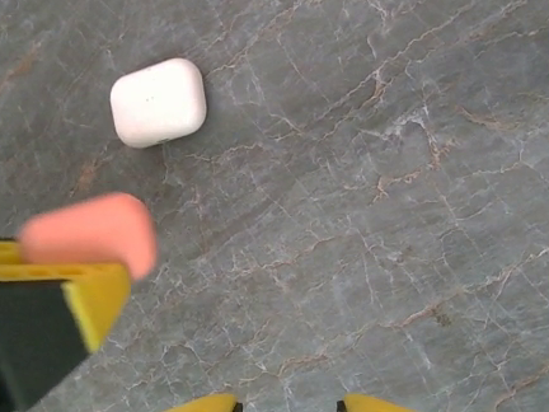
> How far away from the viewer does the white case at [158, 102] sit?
288 millimetres
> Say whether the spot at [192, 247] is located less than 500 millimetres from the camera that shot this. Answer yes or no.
yes
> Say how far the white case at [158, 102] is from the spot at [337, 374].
181 millimetres
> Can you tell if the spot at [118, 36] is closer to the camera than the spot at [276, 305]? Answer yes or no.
no
